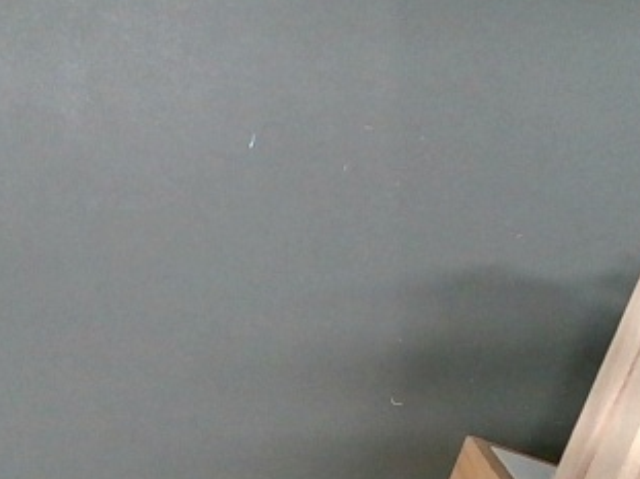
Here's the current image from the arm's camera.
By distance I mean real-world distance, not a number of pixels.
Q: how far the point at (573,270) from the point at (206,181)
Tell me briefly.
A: approx 256mm
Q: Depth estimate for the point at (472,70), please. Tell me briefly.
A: Approximately 540mm.
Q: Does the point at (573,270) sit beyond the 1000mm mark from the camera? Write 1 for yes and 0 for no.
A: 0
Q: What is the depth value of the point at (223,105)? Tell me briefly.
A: Approximately 535mm.
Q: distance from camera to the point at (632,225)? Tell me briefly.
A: 556mm, roughly.
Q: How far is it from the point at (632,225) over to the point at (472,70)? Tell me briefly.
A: Just about 150mm.
